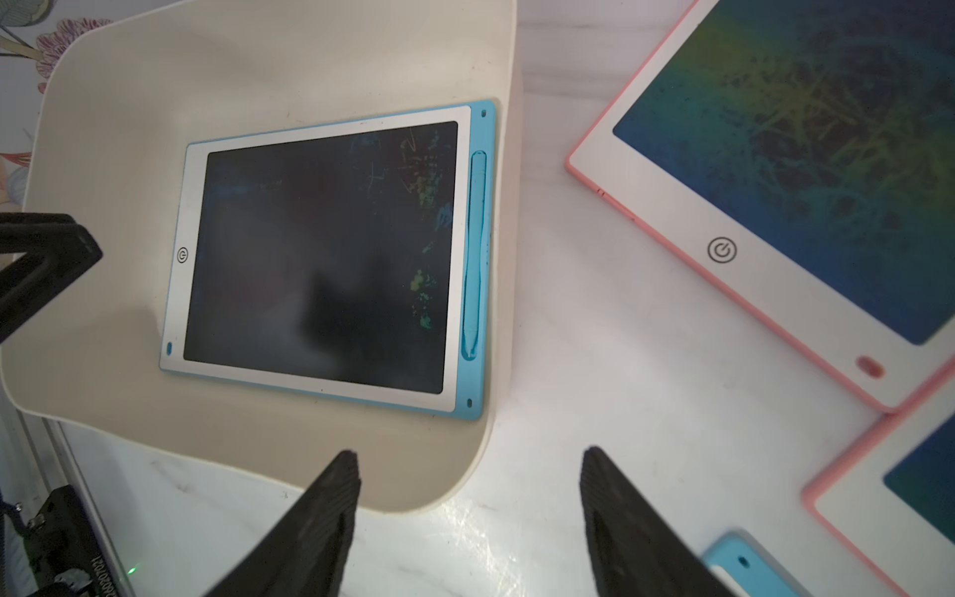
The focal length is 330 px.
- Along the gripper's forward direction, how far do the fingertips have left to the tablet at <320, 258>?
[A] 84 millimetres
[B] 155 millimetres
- [B]
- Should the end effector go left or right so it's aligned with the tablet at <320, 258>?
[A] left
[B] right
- [A]
